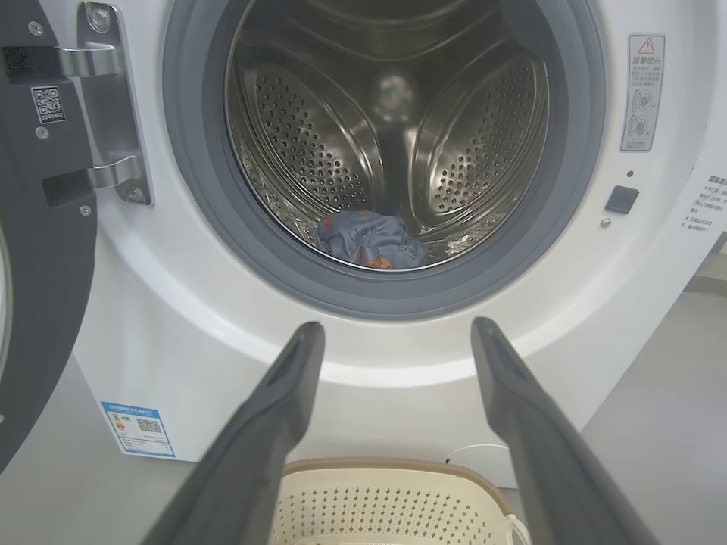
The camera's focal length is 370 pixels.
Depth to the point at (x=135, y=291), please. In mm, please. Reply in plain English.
The range from the camera to the point at (x=135, y=291) is 340 mm.
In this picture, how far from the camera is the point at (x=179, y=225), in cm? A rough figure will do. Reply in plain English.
From the lens, the point at (x=179, y=225) is about 32 cm away.
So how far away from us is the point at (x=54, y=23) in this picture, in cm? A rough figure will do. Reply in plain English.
In camera coordinates, the point at (x=54, y=23) has a depth of 23 cm.
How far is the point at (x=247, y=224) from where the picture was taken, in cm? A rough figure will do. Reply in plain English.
From where the picture was taken, the point at (x=247, y=224) is about 33 cm away.
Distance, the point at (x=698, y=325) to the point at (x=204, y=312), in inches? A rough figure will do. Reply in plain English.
The straight-line distance between the point at (x=698, y=325) and the point at (x=204, y=312) is 48 in.
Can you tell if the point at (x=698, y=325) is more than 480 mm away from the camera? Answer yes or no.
Yes
